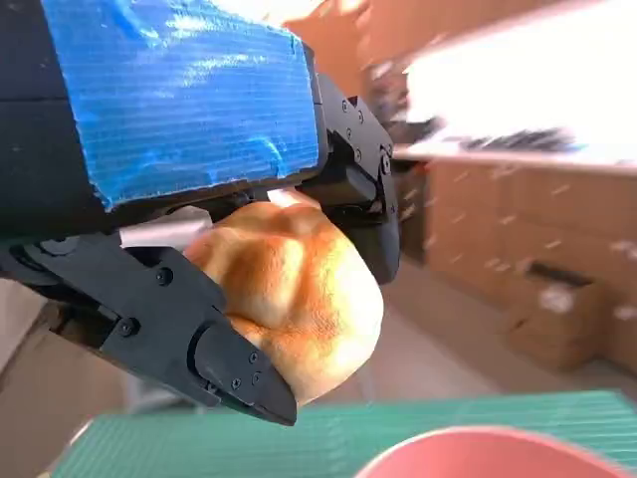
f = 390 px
Q: Say the depth of pixel (415, 100). Reply in plain English.
A: I'd say 3.02 m.
Q: Which one is closer to the lens, the roll seen at (293, 298) or pixel (489, 109), in this image? Reply in plain English.
A: I'd say the roll seen at (293, 298).
Q: How far off is pixel (613, 194) from whoever took this picture? Reply in plain English.
A: That's 1.52 m.
Q: How much more remote from the camera is pixel (428, 195) than pixel (463, 452)? Reply in plain English.
A: 2.36 m behind.
